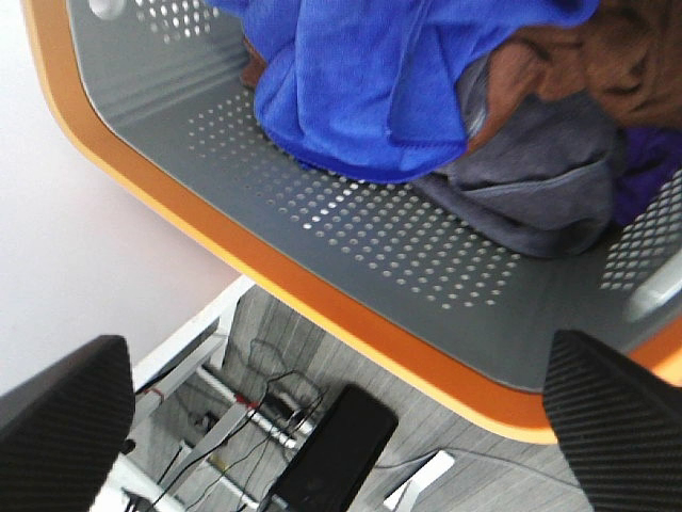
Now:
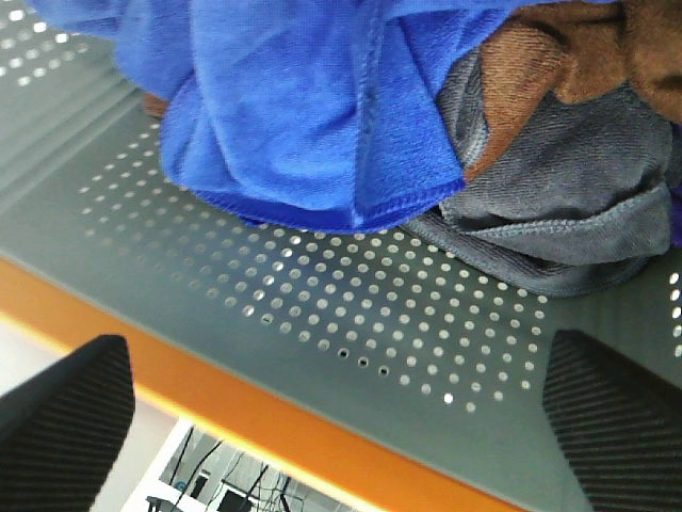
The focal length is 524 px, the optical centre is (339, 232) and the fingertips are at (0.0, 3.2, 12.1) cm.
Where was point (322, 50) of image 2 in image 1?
[381, 43]
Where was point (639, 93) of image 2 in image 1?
[592, 96]
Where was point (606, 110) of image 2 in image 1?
[569, 109]
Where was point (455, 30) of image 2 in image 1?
[473, 38]
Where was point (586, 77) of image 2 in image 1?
[558, 82]
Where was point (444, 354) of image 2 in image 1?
[434, 273]
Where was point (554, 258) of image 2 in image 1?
[526, 219]
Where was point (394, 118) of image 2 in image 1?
[423, 89]
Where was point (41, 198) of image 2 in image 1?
[161, 119]
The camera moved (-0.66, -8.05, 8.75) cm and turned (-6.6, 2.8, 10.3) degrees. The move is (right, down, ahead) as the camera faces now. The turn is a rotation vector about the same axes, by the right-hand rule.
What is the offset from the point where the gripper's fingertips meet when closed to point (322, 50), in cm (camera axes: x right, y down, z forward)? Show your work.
Same point in image 1: (381, 43)
Lens distortion: small
With the camera's turn undone = (381, 43) rotated by (6.6, -2.8, -10.3) degrees = (315, -30)
Parallax in y = -30 - 50 = -80 px
Pixels from centre = -30 - 232 = -262 px
Depth = (focal length * move down - pixels from centre * move ahead) / parallax = (524 * (-8.05) - (-262) * 8.75) / (-80) = (-4218.2 - (-2292.5)) / (-80) = -1925.7 / (-80) = 24.1 cm
Right of the camera = (x - centre x) * depth / focal length = (322 - 339) * 24.1 / 524 = -0.8 cm
Down from the camera = (y - centre y) * depth / focal length = (50 - 232) * 24.1 / 524 = -8.4 cm
From the fingertips = (right, down, depth) - fingertips = (-0.8, -8.4, 24.1) - (0.0, 3.2, 12.1) = (-0.8, -11.6, 12.0) cm
If I closed now, would that point be between the fingertips? no
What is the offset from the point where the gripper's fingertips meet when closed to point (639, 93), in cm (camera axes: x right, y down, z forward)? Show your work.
Same point in image 1: (592, 96)
Lens distortion: small
With the camera's turn undone = (592, 96) rotated by (6.6, -2.8, -10.3) degrees = (537, -9)
Parallax in x = 537 - 639 = -102 px
Pixels from centre = 537 - 339 = 198 px
Depth = (focal length * move right - pixels from centre * move ahead) / parallax = (524 * (-0.66) - 198 * 8.75) / (-102) = (-345.84 - 1732.5) / (-102) = -2078.34 / (-102) = 20.4 cm
Right of the camera = (x - centre x) * depth / focal length = (639 - 339) * 20.4 / 524 = 11.7 cm
Down from the camera = (y - centre y) * depth / focal length = (93 - 232) * 20.4 / 524 = -5.4 cm
From the fingertips = (right, down, depth) - fingertips = (11.7, -5.4, 20.4) - (0.0, 3.2, 12.1) = (11.7, -8.6, 8.3) cm
If I closed now, would that point be between the fingertips? no
